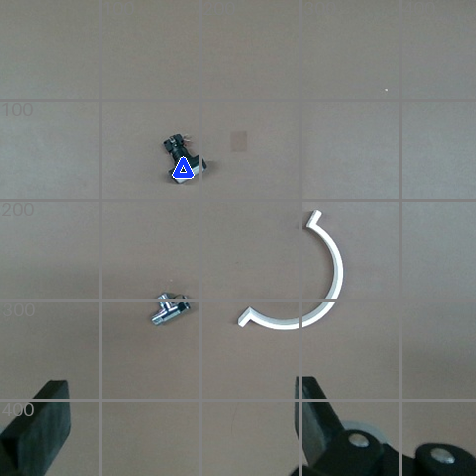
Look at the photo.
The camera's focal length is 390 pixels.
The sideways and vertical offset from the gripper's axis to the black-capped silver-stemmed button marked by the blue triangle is 2.4 centimetres to the left and 13.3 centimetres up.
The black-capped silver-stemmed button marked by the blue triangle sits 53.1 centimetres from the camera.
